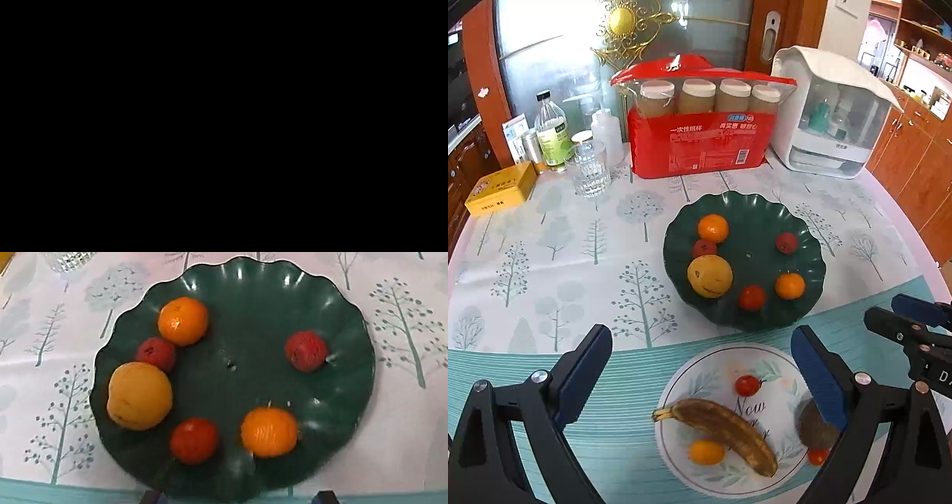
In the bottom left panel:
Query: Depth to the dark green scalloped plate at 337,322, please. (Unit: meters) Round it. Digits only.
Result: 0.32
Query: What's the actual width across the dark green scalloped plate at 337,322 in meters? Round it. Digits only.
Result: 0.24
